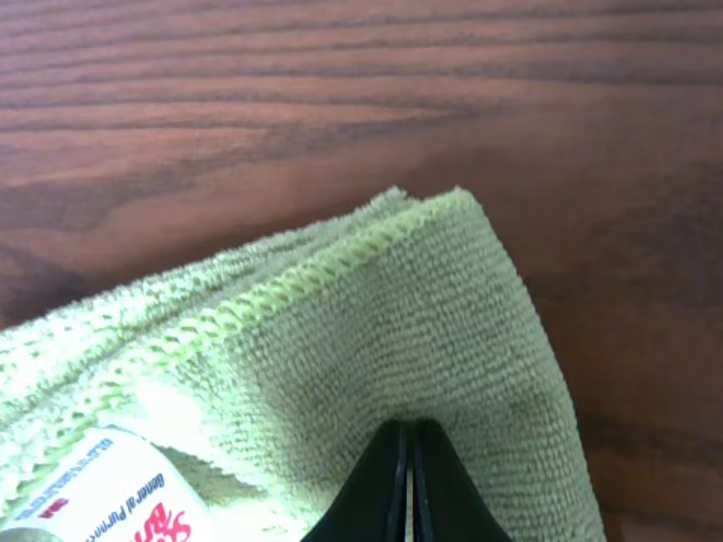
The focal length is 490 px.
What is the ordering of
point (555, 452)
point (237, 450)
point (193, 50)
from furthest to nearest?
1. point (193, 50)
2. point (237, 450)
3. point (555, 452)

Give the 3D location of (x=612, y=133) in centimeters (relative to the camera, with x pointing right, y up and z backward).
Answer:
(5.5, 3.0, -10.3)

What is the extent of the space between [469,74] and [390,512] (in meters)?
0.10

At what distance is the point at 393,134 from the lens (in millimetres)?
122

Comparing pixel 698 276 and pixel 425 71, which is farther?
pixel 425 71

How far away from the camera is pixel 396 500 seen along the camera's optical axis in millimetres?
67

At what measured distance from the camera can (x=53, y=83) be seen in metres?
0.17

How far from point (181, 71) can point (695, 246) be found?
0.473 feet

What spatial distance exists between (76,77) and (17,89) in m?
0.03

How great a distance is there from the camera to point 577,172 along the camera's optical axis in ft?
0.34

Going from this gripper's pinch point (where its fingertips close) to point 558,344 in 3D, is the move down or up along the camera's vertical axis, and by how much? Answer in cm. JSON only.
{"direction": "up", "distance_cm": 1.8}

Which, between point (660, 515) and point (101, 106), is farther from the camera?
point (101, 106)

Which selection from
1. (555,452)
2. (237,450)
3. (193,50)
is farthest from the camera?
(193,50)

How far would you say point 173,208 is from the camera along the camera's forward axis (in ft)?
0.48

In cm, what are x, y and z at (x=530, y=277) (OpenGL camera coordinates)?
(3.8, -0.2, -10.7)

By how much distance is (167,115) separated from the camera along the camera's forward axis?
5.91 inches

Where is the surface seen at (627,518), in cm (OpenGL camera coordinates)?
(5.5, -5.1, -9.6)

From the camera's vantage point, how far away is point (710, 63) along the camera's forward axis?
9.6 centimetres

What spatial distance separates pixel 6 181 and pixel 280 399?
0.438 ft

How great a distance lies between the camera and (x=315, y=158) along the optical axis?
130 mm

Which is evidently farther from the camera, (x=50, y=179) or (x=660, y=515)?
(x=50, y=179)

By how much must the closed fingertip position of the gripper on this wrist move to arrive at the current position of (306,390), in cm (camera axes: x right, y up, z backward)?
(-2.0, 0.8, -1.2)

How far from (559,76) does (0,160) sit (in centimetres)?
18.0

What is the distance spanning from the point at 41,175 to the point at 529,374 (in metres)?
0.16

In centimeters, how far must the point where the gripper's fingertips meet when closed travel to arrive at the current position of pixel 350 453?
1.5

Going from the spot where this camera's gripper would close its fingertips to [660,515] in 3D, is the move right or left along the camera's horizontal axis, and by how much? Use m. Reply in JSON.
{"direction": "right", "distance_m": 0.053}

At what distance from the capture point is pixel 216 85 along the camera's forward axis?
0.474 ft
